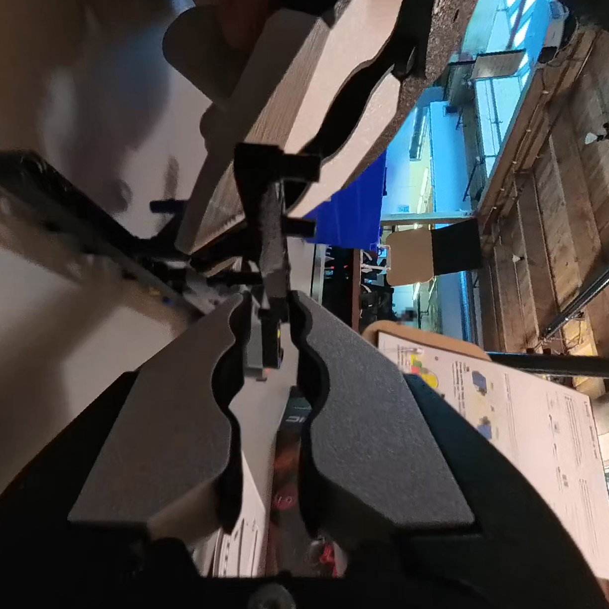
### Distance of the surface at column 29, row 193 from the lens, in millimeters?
It's about 88 mm away.

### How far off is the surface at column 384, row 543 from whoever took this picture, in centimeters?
It's about 5.9 cm away.

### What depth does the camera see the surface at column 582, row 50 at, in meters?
Its depth is about 5.328 m.

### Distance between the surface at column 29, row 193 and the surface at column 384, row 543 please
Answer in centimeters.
About 10.1 cm apart.

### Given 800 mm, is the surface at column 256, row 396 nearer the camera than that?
yes

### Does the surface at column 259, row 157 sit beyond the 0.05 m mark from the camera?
yes

